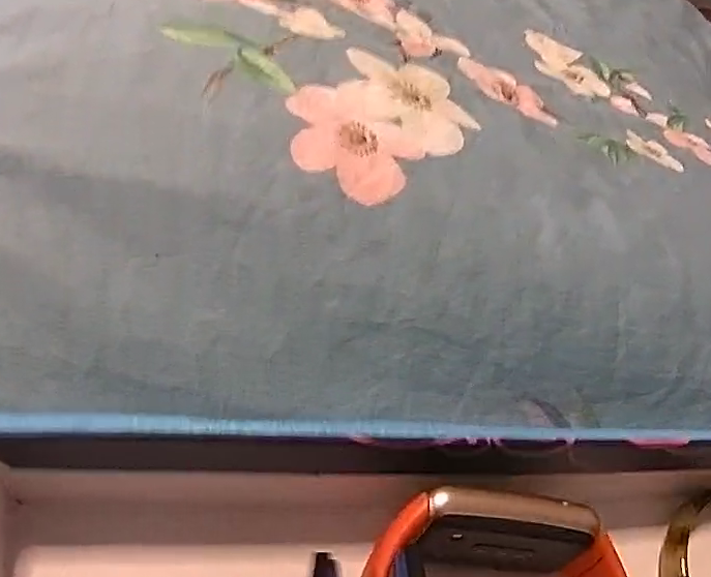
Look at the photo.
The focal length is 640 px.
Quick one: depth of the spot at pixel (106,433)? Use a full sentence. The camera sees the spot at pixel (106,433) at a depth of 112 millimeters.
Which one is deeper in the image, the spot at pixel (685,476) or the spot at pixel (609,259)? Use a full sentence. Between the spot at pixel (685,476) and the spot at pixel (609,259), the one that lies farther from the camera is the spot at pixel (609,259).
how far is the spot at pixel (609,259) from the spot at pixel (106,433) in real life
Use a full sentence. The actual distance between the spot at pixel (106,433) and the spot at pixel (609,259) is close to 305 millimeters.
